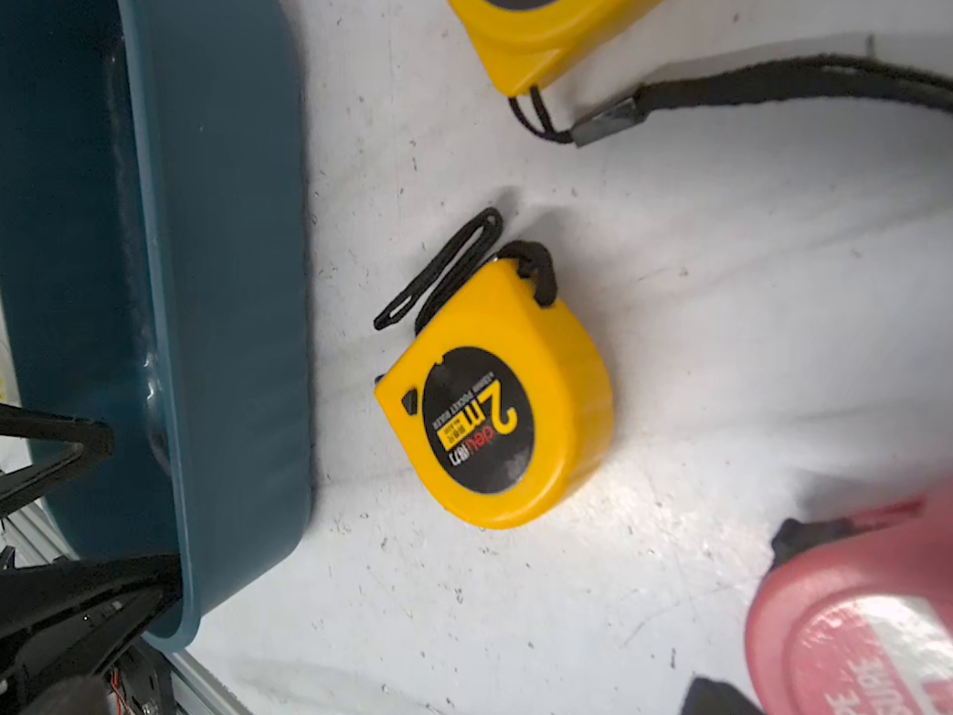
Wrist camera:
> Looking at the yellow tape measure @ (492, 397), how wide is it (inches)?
2.3 inches
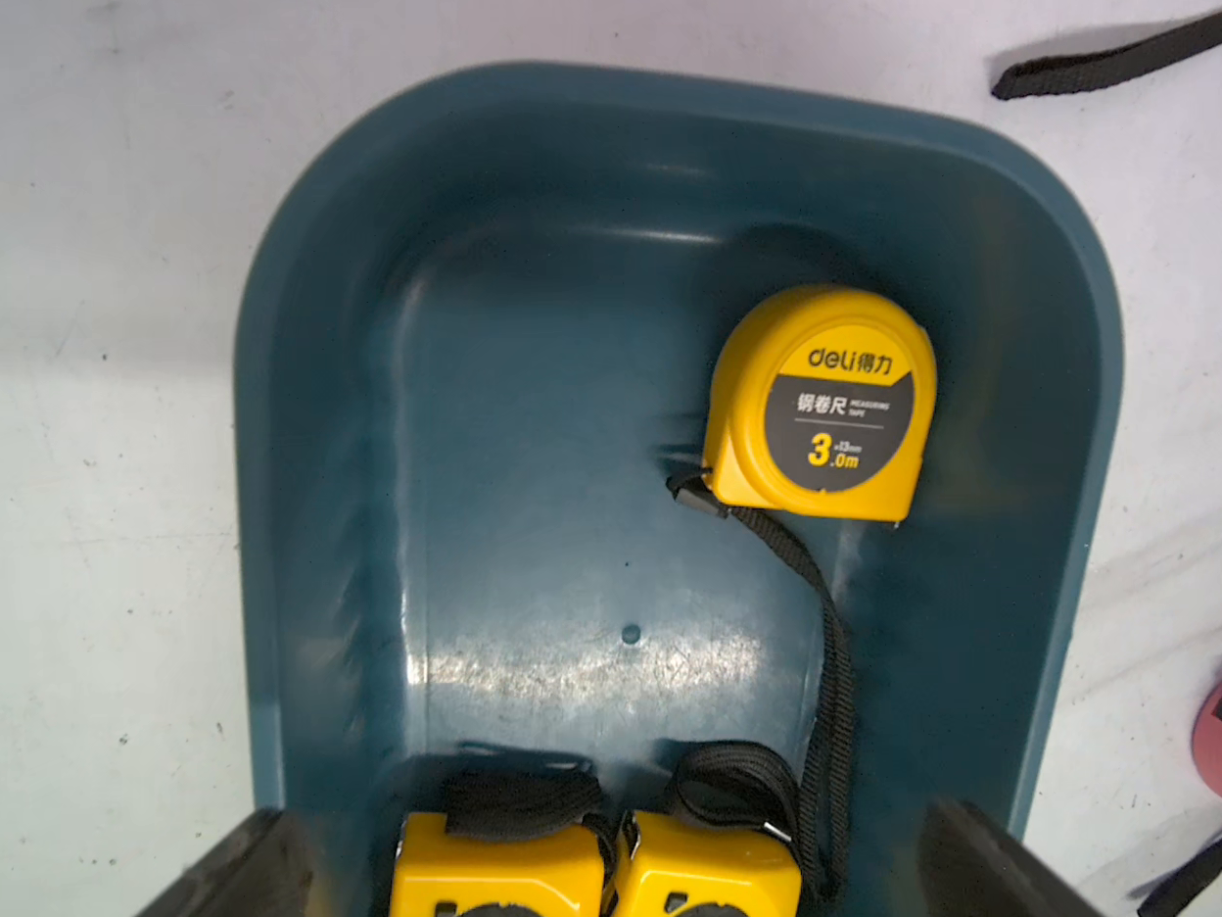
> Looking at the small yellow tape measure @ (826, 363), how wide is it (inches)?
2.1 inches
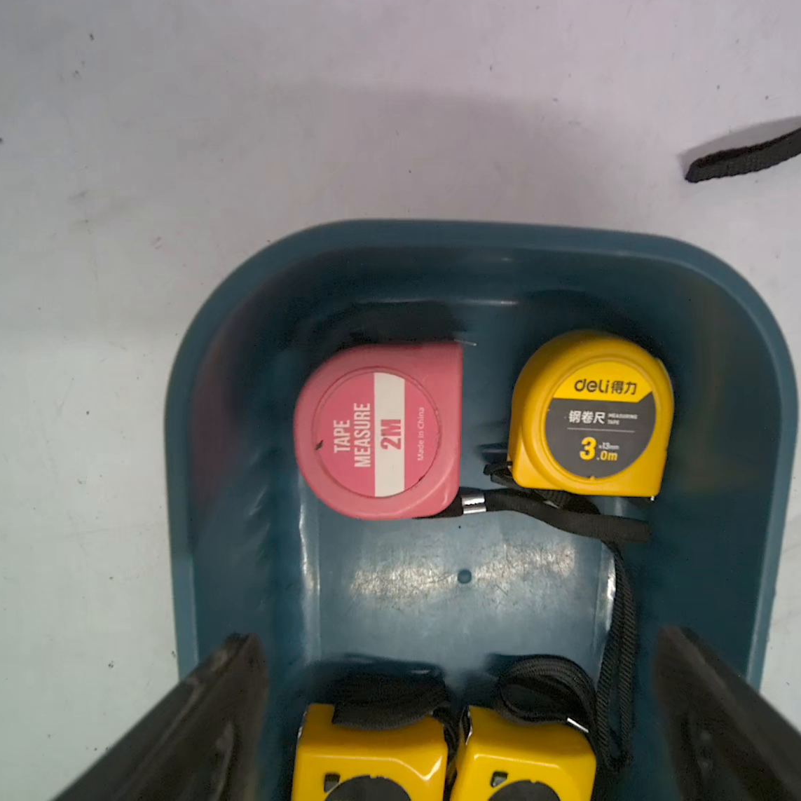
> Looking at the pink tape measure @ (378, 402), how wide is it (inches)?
2.1 inches
